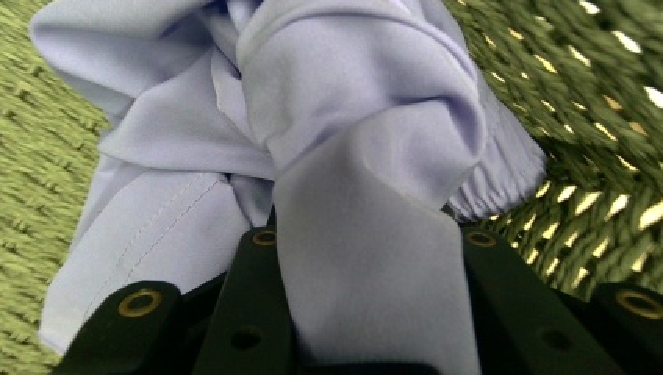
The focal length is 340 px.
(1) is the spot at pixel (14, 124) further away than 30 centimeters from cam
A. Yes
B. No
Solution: B
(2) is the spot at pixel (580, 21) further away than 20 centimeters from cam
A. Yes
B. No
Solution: B
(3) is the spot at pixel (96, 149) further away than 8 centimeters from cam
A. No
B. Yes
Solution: B
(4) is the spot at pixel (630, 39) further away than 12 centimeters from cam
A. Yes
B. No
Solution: B
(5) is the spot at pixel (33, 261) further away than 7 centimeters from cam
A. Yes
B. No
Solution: A
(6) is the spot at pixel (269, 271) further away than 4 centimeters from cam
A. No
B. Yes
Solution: B
